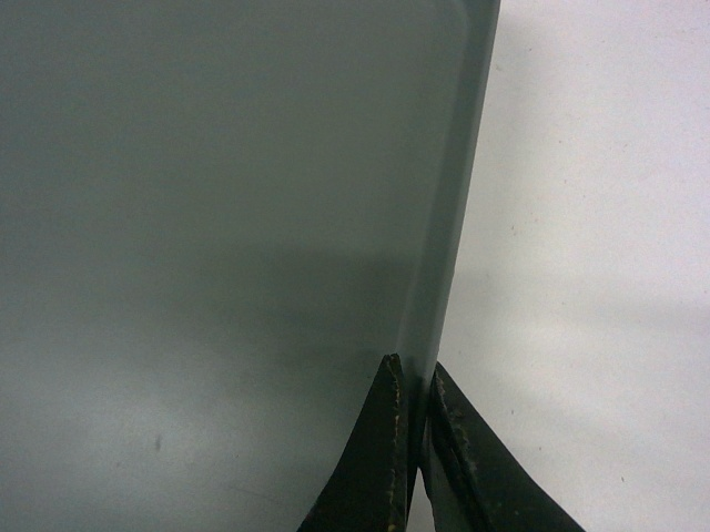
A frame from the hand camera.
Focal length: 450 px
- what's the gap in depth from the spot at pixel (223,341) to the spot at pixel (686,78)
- 1.8 inches
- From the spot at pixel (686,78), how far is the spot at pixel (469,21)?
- 3.2 inches
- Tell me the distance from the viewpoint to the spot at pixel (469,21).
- 6.0 inches
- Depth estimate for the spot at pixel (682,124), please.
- 6.0 inches
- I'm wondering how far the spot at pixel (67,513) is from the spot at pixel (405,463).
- 3.2 inches
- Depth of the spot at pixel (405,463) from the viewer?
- 2.8 inches
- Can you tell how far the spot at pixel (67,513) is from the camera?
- 3.9 inches
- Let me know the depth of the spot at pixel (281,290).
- 4.6 inches
